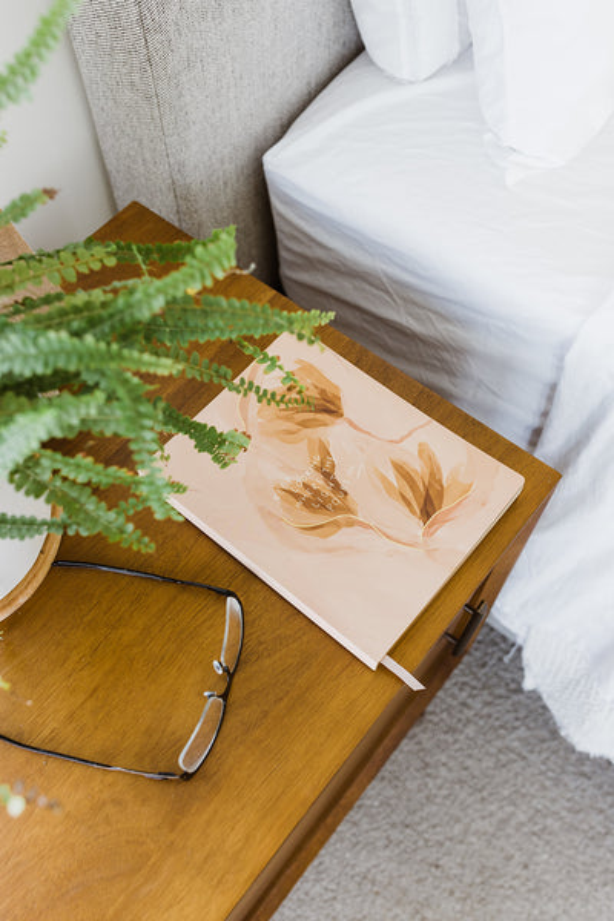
### Judging by the image, how wide do you think the pink book cover at [343, 498] is?
(A) 14.2 inches
(B) 3.7 inches
(C) 1.9 inches
(D) 7.3 inches
D

